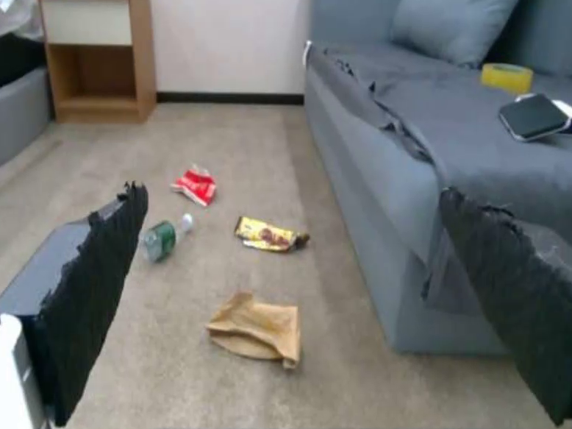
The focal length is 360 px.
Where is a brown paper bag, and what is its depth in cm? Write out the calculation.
Location: (256, 329)
Opposite edges: (213, 315), (300, 340)
Span in pixels = √((300 - 213)² + (340 - 315)²) = 91 px
True span ≈ 17.6 cm
Depth = focal length × true span / span in pixels = 360 × 17.6 / 91 = 69.6 cm
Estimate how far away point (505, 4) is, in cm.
112.4
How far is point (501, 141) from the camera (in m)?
0.632
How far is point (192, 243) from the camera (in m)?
0.970
